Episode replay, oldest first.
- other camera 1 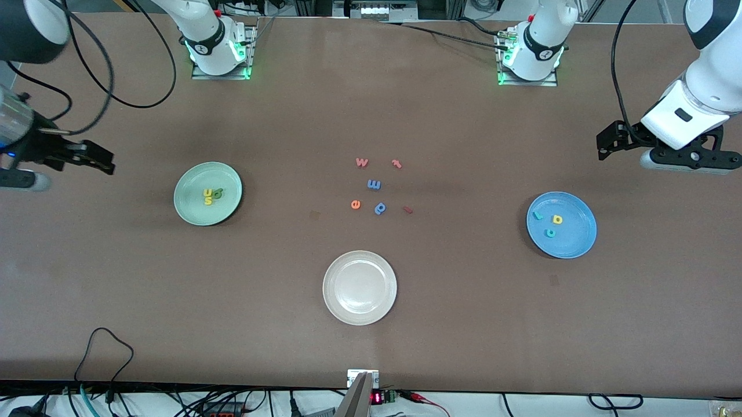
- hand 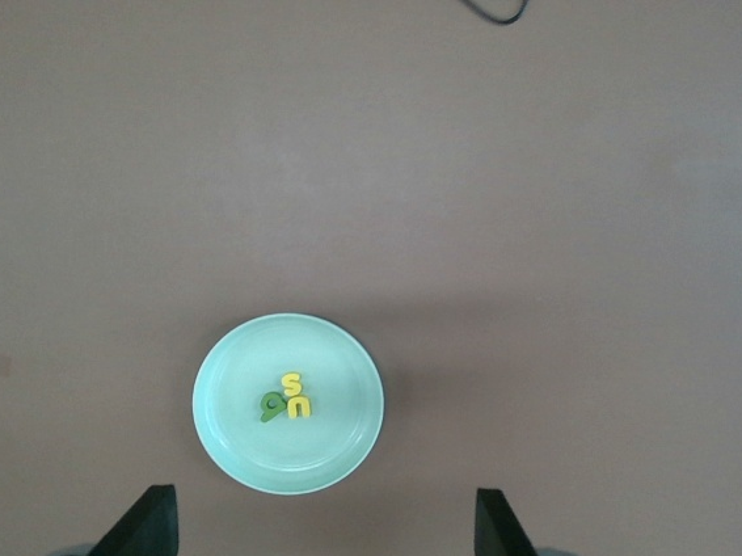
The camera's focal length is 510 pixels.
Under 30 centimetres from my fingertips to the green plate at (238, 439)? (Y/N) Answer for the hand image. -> N
